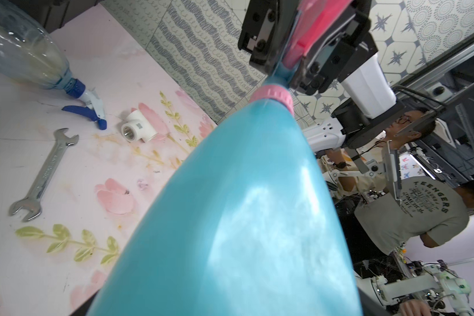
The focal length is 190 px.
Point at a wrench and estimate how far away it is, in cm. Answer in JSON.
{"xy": [29, 202], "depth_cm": 24.9}
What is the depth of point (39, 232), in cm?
24.6
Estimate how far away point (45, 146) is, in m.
0.296
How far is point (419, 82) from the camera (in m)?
0.608
